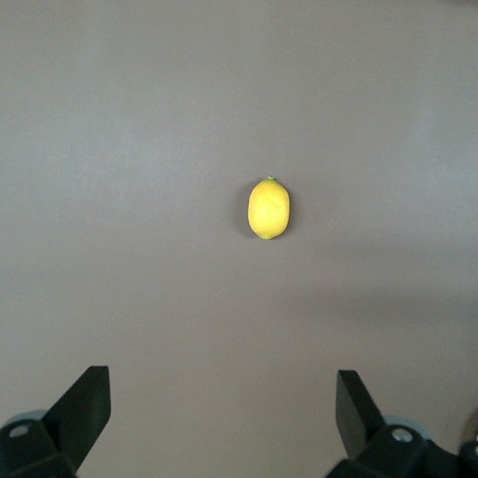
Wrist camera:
Quick one: lateral offset from the jaws to the lemon at <268, 211>? (in centimetres) Reply in plain English.
=> Relative to the jaws, the side-to-side position of the lemon at <268, 211> is 3.9 centimetres to the right.
In the image seen by the wrist camera, must the arm shift upward or downward to aim at the lemon at <268, 211>? Reply in plain English.
=> In the gripper's camera frame, the direction toward the lemon at <268, 211> is up.
Along the tool's pointing axis, how far past the tip is the lemon at <268, 211>? (in centimetres) Reply in plain English.
=> Projected onto the approach axis, the distance from the fingertips to the lemon at <268, 211> comes to 40.0 centimetres.
